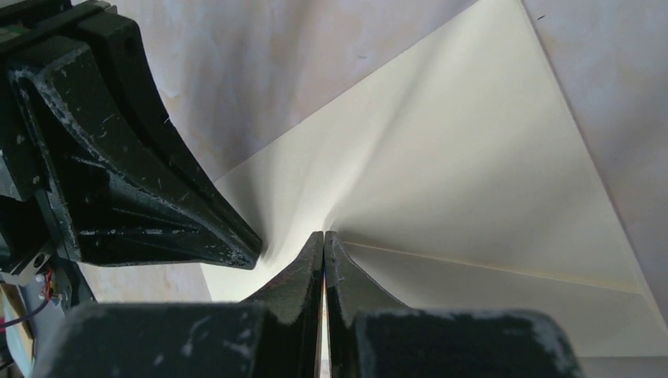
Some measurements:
Operator: Need to know if pixel x=453, y=228 is further from the camera than pixel x=302, y=90. Answer in JSON.
Robot: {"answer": false}
Operator: Give me the depth of pixel x=518, y=86. Use cm. Answer in JSON.
Robot: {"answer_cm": 10.0}
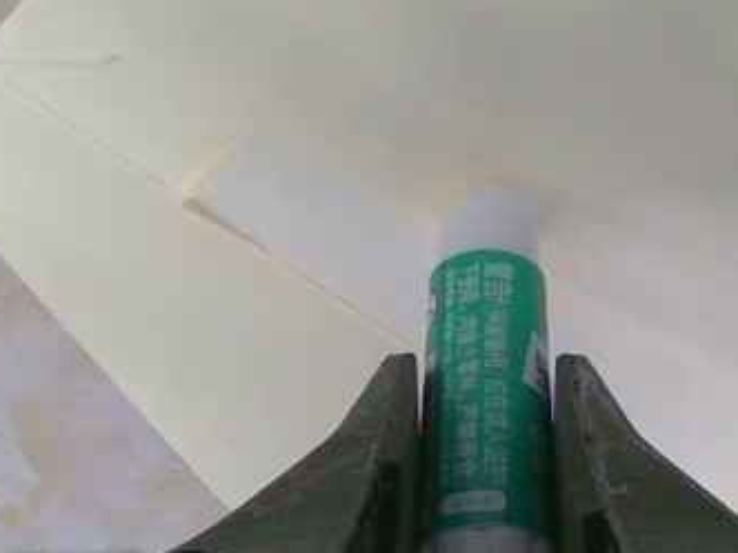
Operator: Need to know if pixel x=723, y=465 is further from the camera than pixel x=274, y=292. Answer in JSON.
Robot: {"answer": true}
Operator: Give me the depth of pixel x=352, y=489. Use cm. Answer in JSON.
Robot: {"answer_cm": 9.5}
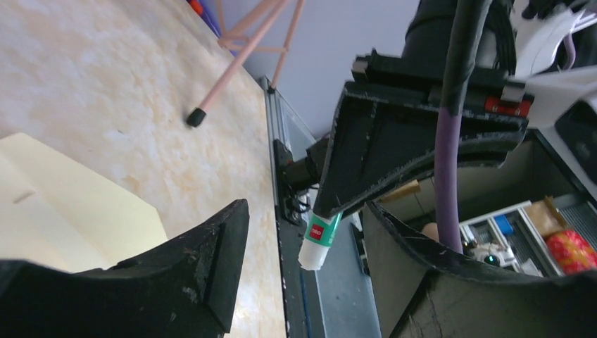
Operator: Need to know if pixel x=35, y=72 is further from the camera than pixel x=288, y=182. Answer in JSON.
Robot: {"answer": false}
Operator: Give me the depth of pixel x=555, y=201. Use cm. Answer in JSON.
Robot: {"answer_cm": 325.2}
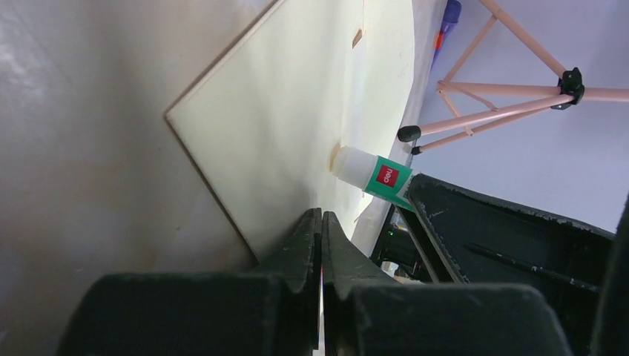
Operator: Need to know if pixel x=580, y=165 is further from the camera than pixel x=391, y=185. Answer in JSON.
Robot: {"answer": true}
Operator: Give me the depth of pixel x=293, y=47. Use cm. Answer in JSON.
Robot: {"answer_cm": 9.3}
